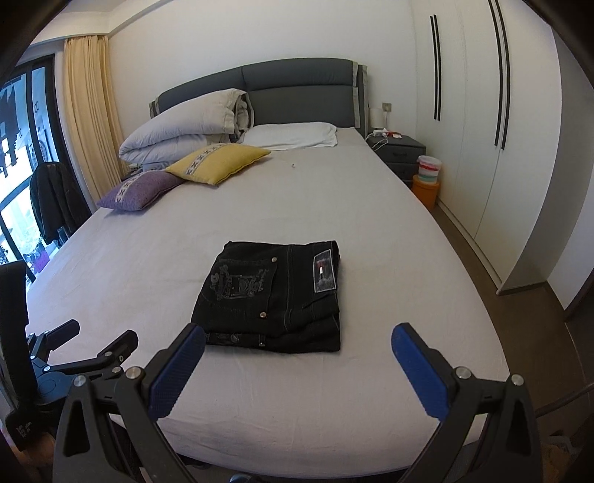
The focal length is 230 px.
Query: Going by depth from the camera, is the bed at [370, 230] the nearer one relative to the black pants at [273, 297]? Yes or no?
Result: No.
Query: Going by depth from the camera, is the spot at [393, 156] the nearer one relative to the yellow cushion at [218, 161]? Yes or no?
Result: No.
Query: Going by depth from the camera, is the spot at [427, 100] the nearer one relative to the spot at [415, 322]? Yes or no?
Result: No.
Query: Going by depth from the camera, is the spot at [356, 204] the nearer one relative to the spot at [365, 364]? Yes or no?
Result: No.
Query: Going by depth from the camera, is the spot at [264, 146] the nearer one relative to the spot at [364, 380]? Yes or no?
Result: No.
